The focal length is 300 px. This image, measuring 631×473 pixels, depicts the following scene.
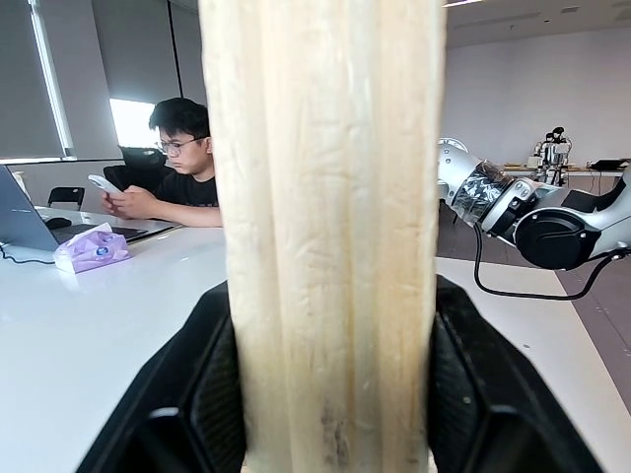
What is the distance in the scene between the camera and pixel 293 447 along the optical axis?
6.7 cm

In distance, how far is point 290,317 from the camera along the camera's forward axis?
0.061 m

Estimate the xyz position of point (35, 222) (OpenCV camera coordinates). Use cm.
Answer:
(-72.0, -8.4, 73.7)

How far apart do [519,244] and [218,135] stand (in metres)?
0.332

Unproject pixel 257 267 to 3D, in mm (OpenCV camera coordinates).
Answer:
(-14, 2, 61)

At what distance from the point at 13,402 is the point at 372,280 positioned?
43.3 centimetres

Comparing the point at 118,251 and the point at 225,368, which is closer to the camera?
the point at 225,368

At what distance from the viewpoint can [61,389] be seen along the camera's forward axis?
0.319 metres

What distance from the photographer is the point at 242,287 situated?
0.062 m

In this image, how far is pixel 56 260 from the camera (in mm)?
670

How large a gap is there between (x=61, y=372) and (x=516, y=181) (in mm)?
544

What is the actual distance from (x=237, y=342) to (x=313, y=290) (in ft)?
0.069

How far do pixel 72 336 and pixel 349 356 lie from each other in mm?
513

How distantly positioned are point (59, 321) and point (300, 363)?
0.563 meters

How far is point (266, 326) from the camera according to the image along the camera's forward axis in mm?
62

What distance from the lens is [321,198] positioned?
0.057 metres

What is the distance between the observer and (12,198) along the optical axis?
0.716 meters

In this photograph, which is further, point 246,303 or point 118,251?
point 118,251

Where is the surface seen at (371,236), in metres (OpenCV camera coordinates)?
(0.009, -0.004, 0.058)

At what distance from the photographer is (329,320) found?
0.060 meters

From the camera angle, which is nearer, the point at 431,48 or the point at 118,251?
the point at 431,48
